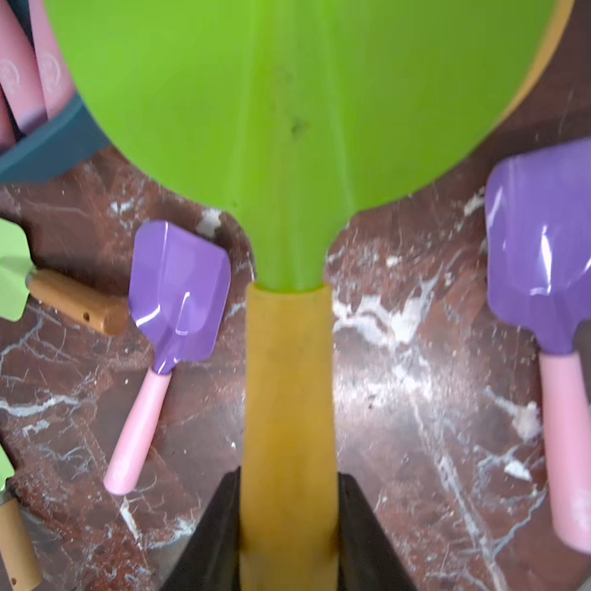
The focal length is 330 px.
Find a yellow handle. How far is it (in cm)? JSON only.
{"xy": [288, 462], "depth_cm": 6.8}
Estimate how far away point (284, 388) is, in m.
0.068
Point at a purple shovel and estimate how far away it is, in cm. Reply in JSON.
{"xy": [571, 204], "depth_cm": 15.9}
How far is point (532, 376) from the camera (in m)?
0.197
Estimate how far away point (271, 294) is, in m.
0.069
